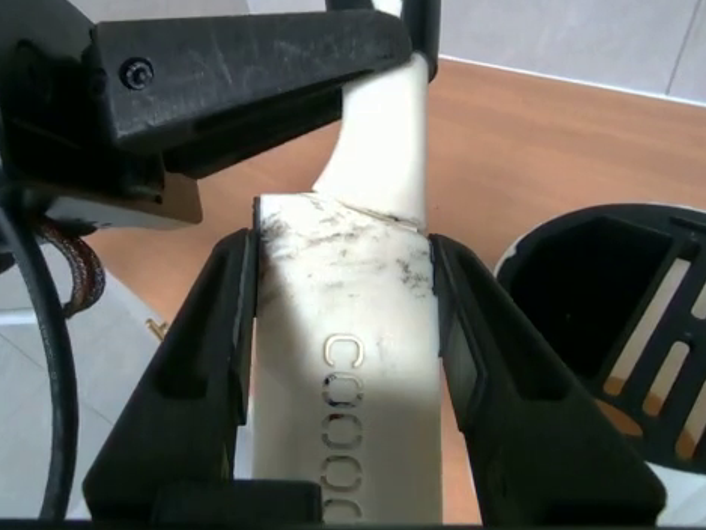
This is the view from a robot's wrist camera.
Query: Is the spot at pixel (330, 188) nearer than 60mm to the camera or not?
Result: no
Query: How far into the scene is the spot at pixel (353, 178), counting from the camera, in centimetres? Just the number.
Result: 13.4
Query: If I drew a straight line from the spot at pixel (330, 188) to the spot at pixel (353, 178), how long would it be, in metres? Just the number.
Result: 0.007
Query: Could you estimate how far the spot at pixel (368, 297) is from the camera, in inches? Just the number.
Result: 4.8
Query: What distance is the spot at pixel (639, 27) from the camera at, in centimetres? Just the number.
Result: 59.9
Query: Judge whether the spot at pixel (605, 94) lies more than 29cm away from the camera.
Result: yes
